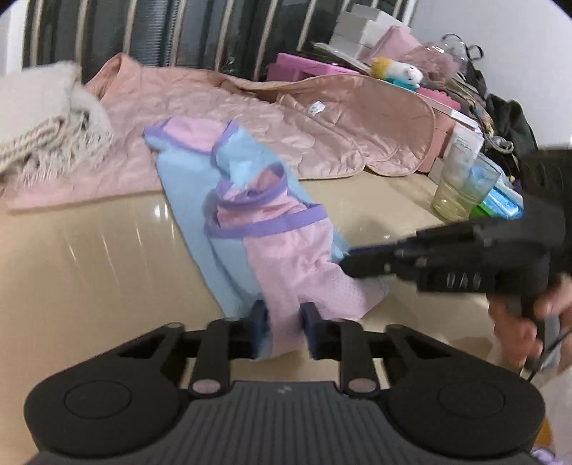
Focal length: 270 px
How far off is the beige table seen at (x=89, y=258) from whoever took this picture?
17.4 centimetres
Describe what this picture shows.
A black gripper is reaching over a beige table towards a crumpled pink and blue cloth with purple edging, while another black gripper held by a hand touches the cloth from the right.
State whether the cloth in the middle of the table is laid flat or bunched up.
It is partly bunched up, with folds and creases.
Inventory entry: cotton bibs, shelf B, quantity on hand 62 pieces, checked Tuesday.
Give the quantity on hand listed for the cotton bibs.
The quantity on hand is 62 pieces.
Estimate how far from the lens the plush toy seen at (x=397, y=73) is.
46.8 centimetres
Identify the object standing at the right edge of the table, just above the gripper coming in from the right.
It is a clear drinking glass.
